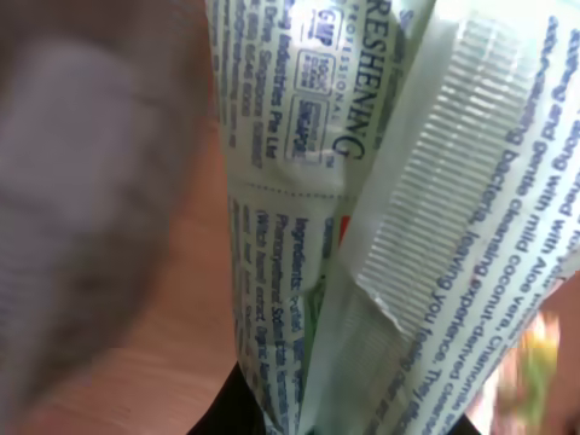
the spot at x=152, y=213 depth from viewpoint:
0.501 meters
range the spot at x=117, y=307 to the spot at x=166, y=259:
0.077 meters
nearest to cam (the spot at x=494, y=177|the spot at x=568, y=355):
the spot at x=494, y=177
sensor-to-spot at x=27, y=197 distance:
0.498 meters
